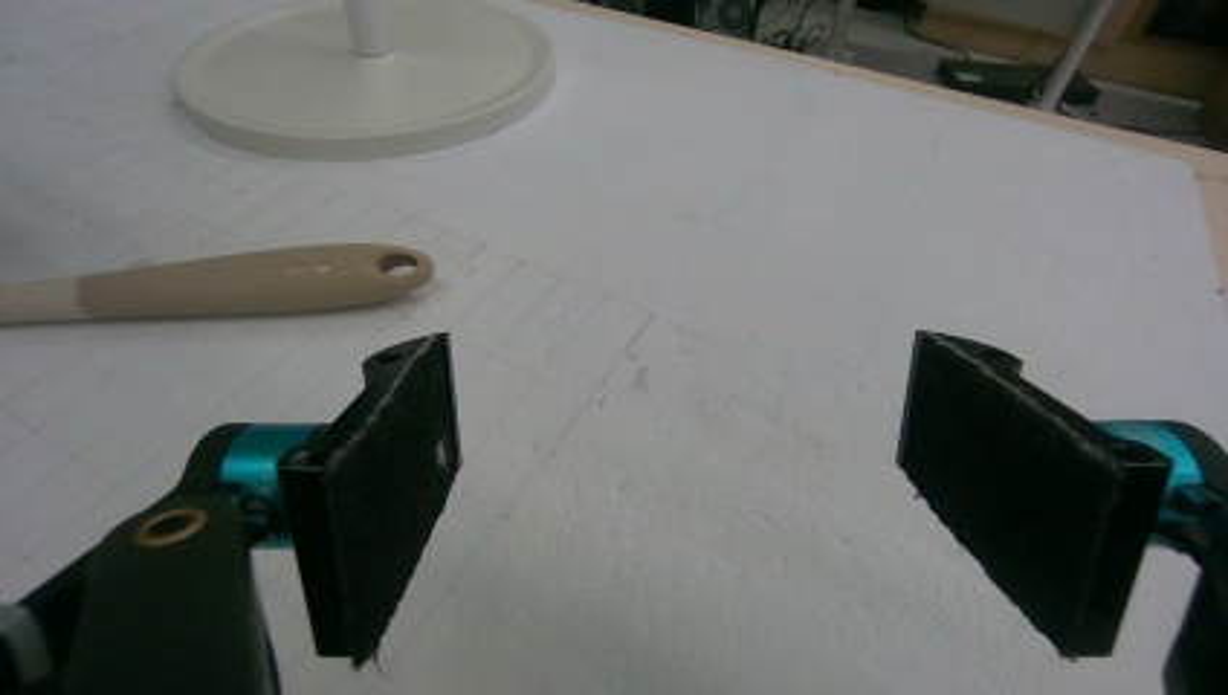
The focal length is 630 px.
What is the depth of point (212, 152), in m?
0.302
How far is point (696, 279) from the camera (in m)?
0.247
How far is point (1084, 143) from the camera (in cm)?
34.3
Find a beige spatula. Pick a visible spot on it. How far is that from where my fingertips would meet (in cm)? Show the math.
Where the fingertips would meet: at (663, 383), depth ≈ 11.2 cm
Beige spatula: at (334, 276), depth ≈ 21.3 cm
Ahead = object depth - fingertip depth = 21.3 - 11.2 = 10.1 cm
Right of the fingertips ≈ -10.4 cm
Down from the fingertips ≈ -3.0 cm
Distance = √(ahead² + right² + down²) = √(10.1² + (-10.4)² + (-3.0)²) = 14.8 cm
